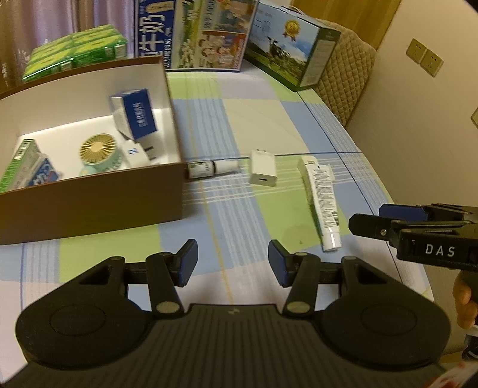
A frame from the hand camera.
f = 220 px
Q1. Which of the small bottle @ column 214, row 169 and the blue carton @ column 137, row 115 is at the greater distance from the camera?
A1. small bottle

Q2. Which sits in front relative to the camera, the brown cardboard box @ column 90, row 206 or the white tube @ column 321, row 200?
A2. brown cardboard box

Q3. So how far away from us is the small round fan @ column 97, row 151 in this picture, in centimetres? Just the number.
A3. 28.6

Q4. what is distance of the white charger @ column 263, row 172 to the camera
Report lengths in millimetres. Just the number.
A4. 339

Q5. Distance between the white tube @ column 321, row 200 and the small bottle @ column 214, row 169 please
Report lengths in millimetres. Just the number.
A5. 170

